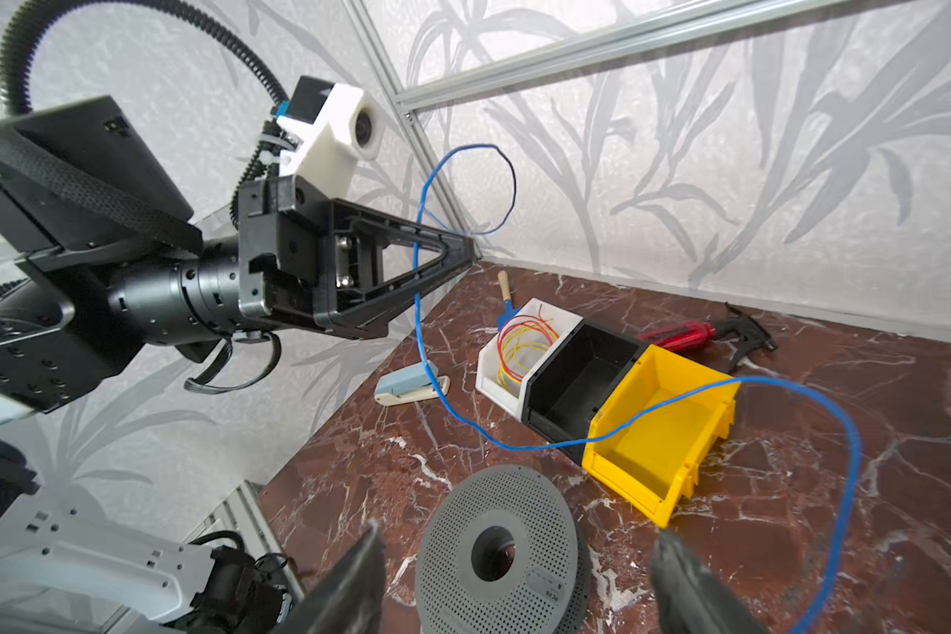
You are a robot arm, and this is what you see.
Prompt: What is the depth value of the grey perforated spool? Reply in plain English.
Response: 376 millimeters, roughly.

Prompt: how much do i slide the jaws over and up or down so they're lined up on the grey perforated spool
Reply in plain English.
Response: 8 millimeters right and 320 millimeters down, then it's aligned.

